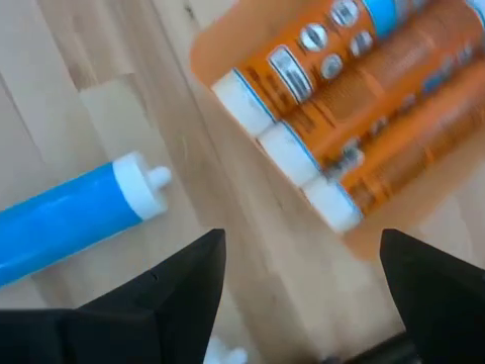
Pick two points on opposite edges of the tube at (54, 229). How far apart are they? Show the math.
Actual size ≈ 4.4 cm
Edge pixels: (39, 195), (66, 256)
Size in the image = √((66 − 39)² + (256 − 195)²) = 67 px
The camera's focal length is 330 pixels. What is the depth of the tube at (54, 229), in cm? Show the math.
Depth = focal length × actual size ÷ size in the image = 330 × 4.4 ÷ 67 = 21.7 cm
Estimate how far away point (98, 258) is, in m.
0.255
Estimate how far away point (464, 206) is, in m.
0.306
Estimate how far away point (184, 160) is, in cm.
26.3
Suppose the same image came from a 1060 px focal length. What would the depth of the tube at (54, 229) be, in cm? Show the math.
Depth = focal length × actual size ÷ size in the image = 1060 × 4.4 ÷ 67 = 69.6 cm
